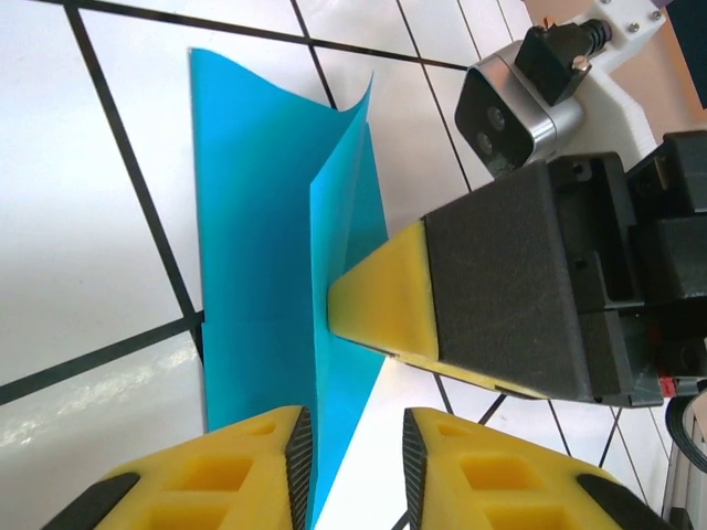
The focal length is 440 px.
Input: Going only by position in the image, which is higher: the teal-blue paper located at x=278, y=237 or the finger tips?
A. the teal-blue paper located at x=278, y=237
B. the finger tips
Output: A.
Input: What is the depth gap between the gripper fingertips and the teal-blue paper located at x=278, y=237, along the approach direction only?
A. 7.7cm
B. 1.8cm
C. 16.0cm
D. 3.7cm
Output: A.
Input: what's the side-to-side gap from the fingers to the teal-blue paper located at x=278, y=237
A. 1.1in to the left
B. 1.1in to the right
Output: A.
